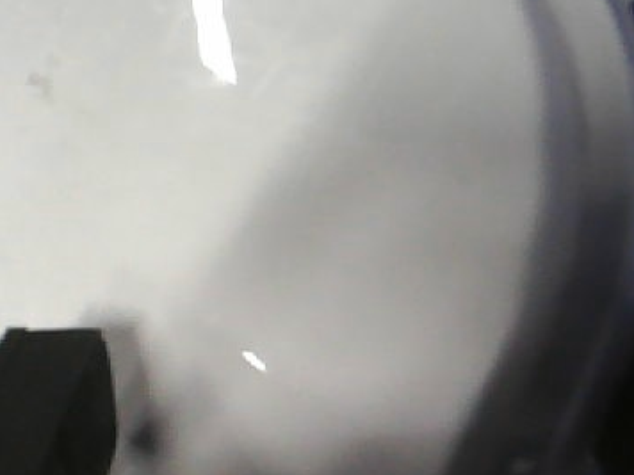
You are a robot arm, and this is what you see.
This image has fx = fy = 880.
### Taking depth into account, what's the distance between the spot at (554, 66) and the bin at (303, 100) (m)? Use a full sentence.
The distance separating the spot at (554, 66) and the bin at (303, 100) is roughly 0.032 metres.

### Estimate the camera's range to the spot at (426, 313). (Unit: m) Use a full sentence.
The range from the camera to the spot at (426, 313) is 0.104 metres.

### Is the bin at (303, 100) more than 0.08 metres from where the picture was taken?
Yes.

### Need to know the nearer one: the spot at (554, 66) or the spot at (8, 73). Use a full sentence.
The nearer to the camera, of the spot at (554, 66) and the spot at (8, 73), is the spot at (554, 66).

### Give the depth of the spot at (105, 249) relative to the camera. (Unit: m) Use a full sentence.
The spot at (105, 249) has a depth from the camera of 0.130 metres.

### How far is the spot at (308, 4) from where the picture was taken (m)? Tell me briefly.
The spot at (308, 4) sits 0.113 metres from the camera.

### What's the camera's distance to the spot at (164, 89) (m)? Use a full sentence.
The camera is separated from the spot at (164, 89) by 0.124 metres.

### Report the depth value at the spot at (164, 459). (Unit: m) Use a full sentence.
Seen from the camera, the spot at (164, 459) lies at a depth of 0.121 metres.

